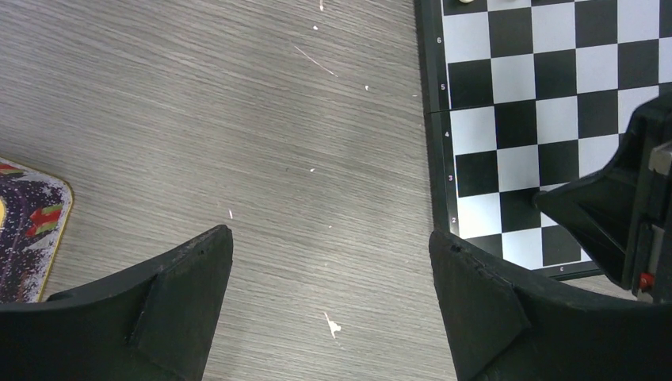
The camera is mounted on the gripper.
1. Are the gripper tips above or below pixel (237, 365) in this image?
above
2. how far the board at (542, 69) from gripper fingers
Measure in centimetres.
20.6cm
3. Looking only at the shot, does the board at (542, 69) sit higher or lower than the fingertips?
higher
